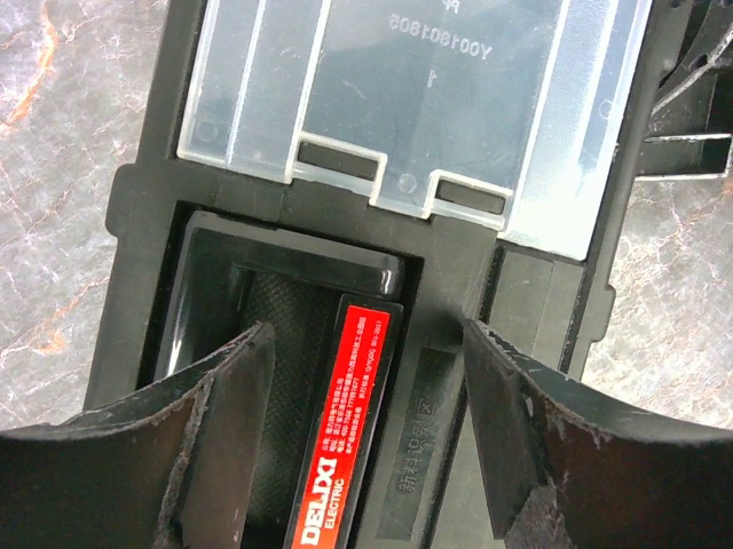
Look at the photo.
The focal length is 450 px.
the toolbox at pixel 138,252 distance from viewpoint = 137 mm
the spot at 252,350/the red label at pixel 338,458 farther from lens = the red label at pixel 338,458
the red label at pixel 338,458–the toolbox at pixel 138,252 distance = 93 mm
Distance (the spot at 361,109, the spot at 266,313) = 74 mm
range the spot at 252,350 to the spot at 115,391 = 53 mm
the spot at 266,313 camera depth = 151 mm
